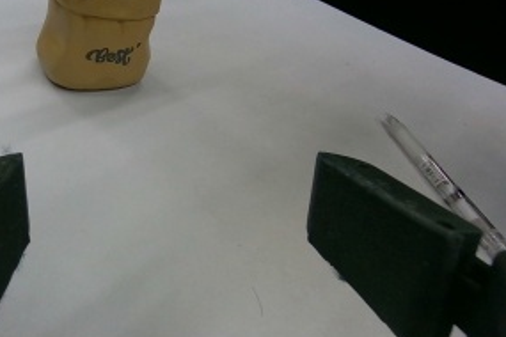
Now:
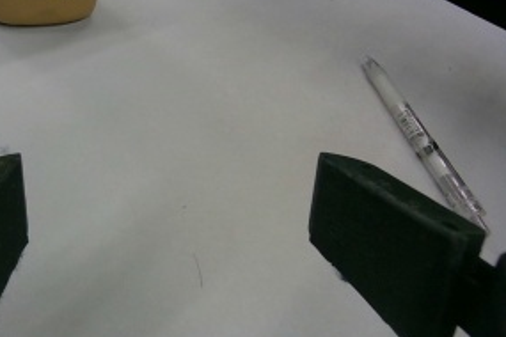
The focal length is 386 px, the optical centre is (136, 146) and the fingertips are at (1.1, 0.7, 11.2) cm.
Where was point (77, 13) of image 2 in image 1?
[131, 79]
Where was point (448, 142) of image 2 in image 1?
[473, 191]
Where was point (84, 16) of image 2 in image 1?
[136, 82]
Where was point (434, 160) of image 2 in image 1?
[462, 205]
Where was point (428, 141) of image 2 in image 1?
[454, 188]
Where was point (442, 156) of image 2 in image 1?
[469, 202]
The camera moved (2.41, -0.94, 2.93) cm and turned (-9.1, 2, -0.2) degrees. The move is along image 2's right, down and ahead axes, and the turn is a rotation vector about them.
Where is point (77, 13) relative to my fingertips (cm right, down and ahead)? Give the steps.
Match in image 1: (131, 79)
Lens distortion: small
With the camera's turn undone = (131, 79) rotated by (9.1, -2, 0.2) degrees = (117, 13)
Parallax in x = 117 - 77 = 40 px
Pixels from centre = 117 - 136 = -19 px
Depth = (focal length · move right - pixels from centre · move ahead) / parallax = (386 · 2.41 - (-19) · 2.93) / 40 = (930.26 - (-55.67)) / 40 = 985.93 / 40 = 24.6 cm
Right of the camera = (x - centre x) · depth / focal length = (77 - 136) · 24.6 / 386 = -3.8 cm
Down from the camera = (y - centre y) · depth / focal length = (13 - 146) · 24.6 / 386 = -8.5 cm
From the fingertips = (right, down, depth) - fingertips = (-3.8, -8.5, 24.6) - (1.1, 0.7, 11.2) = (-4.9, -9.2, 13.4) cm
If I closed now, would that point be between the fingertips? no
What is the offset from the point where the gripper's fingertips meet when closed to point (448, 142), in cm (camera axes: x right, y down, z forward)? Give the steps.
Match in image 1: (473, 191)
Lens distortion: small
With the camera's turn undone = (473, 191) rotated by (9.1, -2, 0.2) degrees = (448, 130)
Parallax in y = 130 - 142 = -12 px
Pixels from centre = 130 - 146 = -16 px
Depth = (focal length · move down - pixels from centre · move ahead) / parallax = (386 · (-0.94) - (-16) · 2.93) / (-12) = (-362.84 - (-46.88)) / (-12) = -315.96 / (-12) = 26.3 cm
Right of the camera ≈ 21.5 cm
Down from the camera ≈ -0.3 cm
From the fingertips = (right, down, depth) - fingertips = (21.5, -0.3, 26.3) - (1.1, 0.7, 11.2) = (20.4, -1.0, 15.1) cm
If I closed now, would that point be between the fingertips? no
